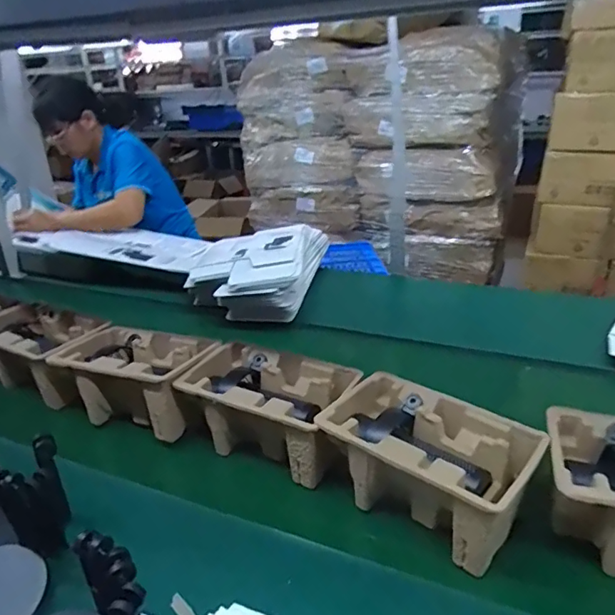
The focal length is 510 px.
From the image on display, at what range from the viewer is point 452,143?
6.100ft

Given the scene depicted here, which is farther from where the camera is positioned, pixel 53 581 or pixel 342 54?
pixel 342 54

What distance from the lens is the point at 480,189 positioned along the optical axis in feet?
6.087

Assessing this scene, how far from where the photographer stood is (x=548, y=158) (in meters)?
1.685

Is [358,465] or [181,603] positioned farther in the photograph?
[358,465]

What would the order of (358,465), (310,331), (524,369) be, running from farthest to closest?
1. (310,331)
2. (524,369)
3. (358,465)

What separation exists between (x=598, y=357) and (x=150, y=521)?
0.767 meters

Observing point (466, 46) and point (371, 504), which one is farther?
point (466, 46)

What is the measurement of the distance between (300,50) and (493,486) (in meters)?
1.873

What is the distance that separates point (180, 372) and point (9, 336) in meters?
0.342

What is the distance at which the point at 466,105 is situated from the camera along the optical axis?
1.805m

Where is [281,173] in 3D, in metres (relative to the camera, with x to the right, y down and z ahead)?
(-0.110, -0.567, 2.150)

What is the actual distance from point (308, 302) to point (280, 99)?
131.0cm

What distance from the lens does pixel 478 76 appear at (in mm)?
1794

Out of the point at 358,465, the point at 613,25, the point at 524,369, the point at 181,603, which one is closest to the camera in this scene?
the point at 181,603

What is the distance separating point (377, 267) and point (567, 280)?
2.309 ft

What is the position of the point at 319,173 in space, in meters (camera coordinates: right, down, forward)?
(0.052, -0.557, 2.123)

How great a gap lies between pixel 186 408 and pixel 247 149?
1.726m

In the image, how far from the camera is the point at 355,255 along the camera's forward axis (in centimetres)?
176.1

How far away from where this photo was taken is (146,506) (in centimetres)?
61.6

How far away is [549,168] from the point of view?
170.0 centimetres

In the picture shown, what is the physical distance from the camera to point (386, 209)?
2028 mm

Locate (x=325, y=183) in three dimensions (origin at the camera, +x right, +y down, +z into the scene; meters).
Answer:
(0.076, -0.520, 2.141)
